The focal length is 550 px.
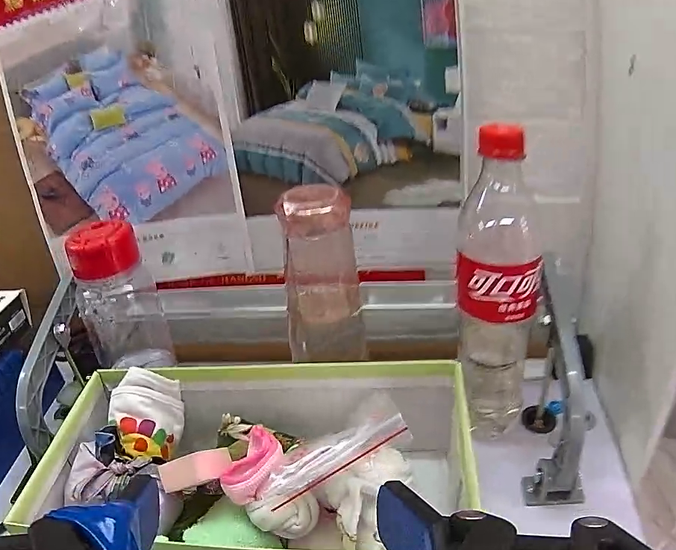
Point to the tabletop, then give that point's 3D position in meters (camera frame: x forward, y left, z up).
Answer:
[606,462], at (0.386, -0.217, -0.139)

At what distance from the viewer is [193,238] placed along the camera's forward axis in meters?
0.501

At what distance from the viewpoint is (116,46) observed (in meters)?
0.418

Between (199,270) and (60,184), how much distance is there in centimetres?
15.9

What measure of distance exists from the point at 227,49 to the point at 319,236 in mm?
183

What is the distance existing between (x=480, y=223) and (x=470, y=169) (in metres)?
0.133

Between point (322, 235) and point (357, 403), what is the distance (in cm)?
12.1

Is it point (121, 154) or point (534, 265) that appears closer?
point (534, 265)

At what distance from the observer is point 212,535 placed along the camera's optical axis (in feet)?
0.978

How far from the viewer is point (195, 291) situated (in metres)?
0.466

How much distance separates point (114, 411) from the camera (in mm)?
369

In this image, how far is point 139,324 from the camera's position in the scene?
1.331 feet

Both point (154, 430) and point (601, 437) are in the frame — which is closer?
point (154, 430)

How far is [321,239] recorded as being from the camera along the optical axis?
1.224 feet

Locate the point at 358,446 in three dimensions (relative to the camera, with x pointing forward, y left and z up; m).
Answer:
(0.278, -0.012, -0.088)

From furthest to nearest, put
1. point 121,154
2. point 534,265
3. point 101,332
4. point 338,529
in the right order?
point 121,154 > point 101,332 > point 534,265 > point 338,529

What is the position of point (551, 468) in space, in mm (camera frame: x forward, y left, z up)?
(354, -153, -129)

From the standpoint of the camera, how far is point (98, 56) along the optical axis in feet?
1.381
